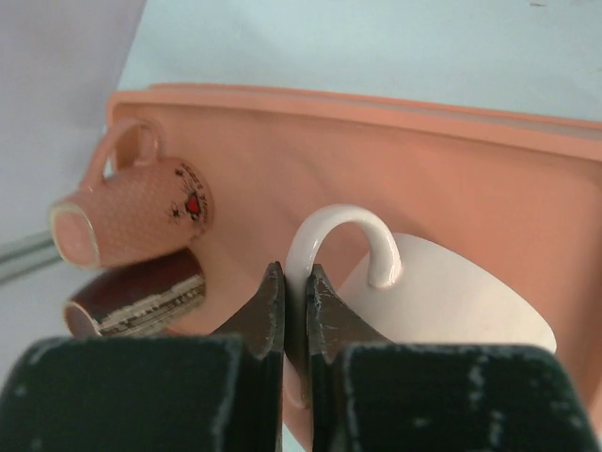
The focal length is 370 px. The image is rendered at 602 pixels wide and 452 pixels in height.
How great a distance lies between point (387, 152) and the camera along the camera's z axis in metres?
0.205

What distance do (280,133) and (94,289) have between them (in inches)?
6.50

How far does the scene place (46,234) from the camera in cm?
40.7

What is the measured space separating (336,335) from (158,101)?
21.8 centimetres

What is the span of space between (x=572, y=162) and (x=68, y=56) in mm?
326

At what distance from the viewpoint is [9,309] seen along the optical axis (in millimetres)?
367

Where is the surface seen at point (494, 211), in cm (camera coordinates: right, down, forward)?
(9.9, -0.9, 19.0)

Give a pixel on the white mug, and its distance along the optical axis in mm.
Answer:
[451, 303], 133 mm

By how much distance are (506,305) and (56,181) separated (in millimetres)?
397

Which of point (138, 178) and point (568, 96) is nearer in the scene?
point (568, 96)

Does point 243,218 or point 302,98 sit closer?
point 302,98

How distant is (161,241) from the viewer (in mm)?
244

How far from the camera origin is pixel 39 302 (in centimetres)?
38.7

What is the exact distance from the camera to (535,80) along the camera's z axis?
0.574 feet

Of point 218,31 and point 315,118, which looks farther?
point 218,31

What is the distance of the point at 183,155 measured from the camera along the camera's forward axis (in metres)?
0.272

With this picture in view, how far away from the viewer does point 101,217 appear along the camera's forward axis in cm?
20.9

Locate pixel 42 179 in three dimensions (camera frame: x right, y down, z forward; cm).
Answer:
(-24.6, -4.7, 34.3)
